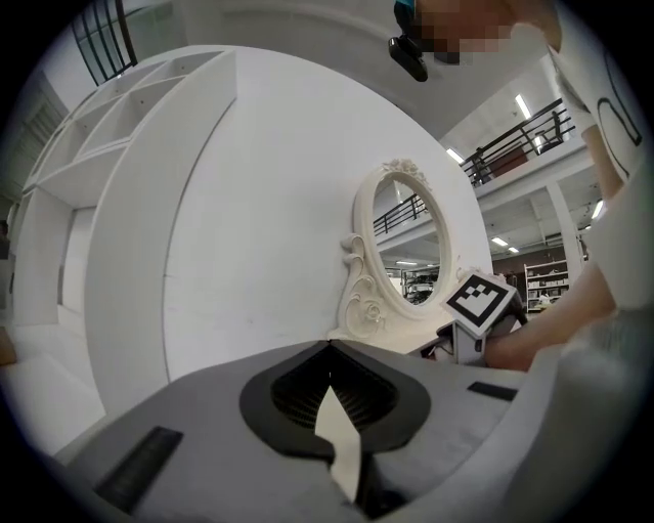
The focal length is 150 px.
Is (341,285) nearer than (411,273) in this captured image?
Yes

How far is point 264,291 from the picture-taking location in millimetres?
401

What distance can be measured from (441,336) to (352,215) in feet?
1.517

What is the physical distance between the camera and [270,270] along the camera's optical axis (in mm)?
415

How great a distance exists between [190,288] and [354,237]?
1.604 ft

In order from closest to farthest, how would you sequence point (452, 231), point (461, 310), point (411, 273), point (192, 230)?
point (461, 310) < point (192, 230) < point (411, 273) < point (452, 231)

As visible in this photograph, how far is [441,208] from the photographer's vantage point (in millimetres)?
659

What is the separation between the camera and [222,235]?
0.387 meters

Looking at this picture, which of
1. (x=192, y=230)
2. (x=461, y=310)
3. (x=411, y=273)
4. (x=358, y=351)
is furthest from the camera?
(x=411, y=273)

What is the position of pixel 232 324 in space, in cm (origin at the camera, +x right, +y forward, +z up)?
(-25.0, 35.7, -16.9)

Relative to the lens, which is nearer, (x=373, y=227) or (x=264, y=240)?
(x=264, y=240)

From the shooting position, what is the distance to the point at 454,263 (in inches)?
24.38

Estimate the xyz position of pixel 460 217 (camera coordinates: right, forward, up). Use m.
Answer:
(0.849, 0.784, 0.283)

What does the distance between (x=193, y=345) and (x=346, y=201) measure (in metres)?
0.656

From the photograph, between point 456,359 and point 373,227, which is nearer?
point 456,359

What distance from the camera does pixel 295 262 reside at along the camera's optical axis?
44.1 cm

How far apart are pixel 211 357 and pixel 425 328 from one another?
71.7 centimetres

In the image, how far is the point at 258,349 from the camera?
1.196ft

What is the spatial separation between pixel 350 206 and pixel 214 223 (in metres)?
0.444

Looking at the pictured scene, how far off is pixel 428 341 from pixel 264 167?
88.1 cm

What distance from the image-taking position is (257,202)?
43.3cm

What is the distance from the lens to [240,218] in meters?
0.410

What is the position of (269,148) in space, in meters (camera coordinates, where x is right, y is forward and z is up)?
(-0.209, 0.472, 0.411)
